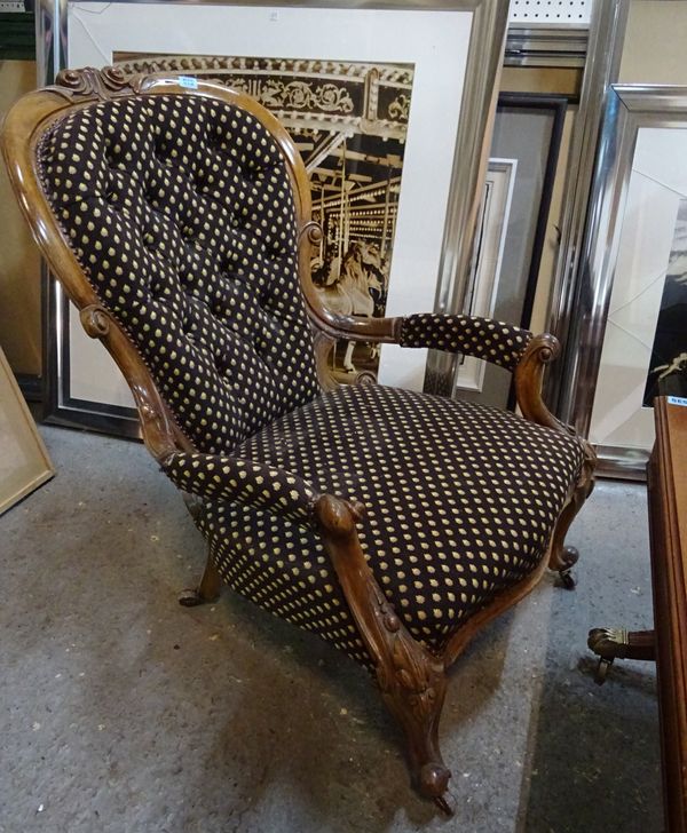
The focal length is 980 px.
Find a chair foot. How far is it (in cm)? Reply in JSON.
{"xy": [418, 714], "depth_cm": 138.1}
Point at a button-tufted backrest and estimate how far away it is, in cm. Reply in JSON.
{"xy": [190, 252], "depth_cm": 167.7}
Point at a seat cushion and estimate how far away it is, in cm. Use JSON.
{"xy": [415, 505], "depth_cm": 146.3}
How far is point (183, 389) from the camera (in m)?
1.556
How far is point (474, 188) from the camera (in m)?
2.058
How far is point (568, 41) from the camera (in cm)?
209.1
